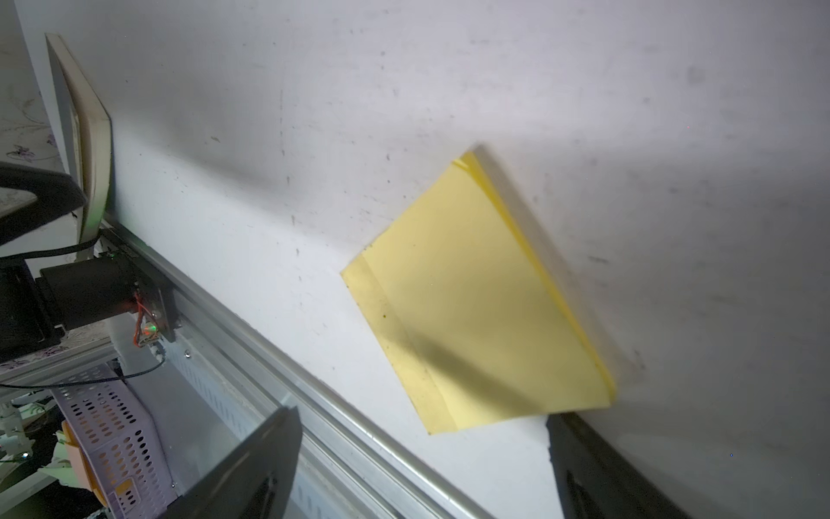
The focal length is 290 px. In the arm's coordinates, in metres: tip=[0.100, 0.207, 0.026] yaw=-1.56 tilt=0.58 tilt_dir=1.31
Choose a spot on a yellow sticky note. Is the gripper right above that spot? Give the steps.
Yellow sticky note: at (488, 350)
Going straight down, the gripper lands at: (450, 381)
Offset right in the image ≈ 0.014 m
Offset up in the image ≈ 0.019 m
Image right, in the arm's axes = (cos(yaw), sin(yaw)) = (cos(-1.56), sin(-1.56)) = (0.011, -1.000)
Image up, in the arm's axes = (-sin(yaw), cos(yaw)) = (1.000, 0.011)
Move = offset right * image right + offset up * image up = 0.014 * (0.011, -1.000) + 0.019 * (1.000, 0.011) = (0.019, -0.014) m
Goal = tip + move = (0.100, 0.207) + (0.019, -0.014) = (0.119, 0.193) m
Length of the move = sqrt(0.019^2 + (-0.014)^2) = 0.024 m
Lined up (within 0.02 m)? 0.024 >= 0.02, so no
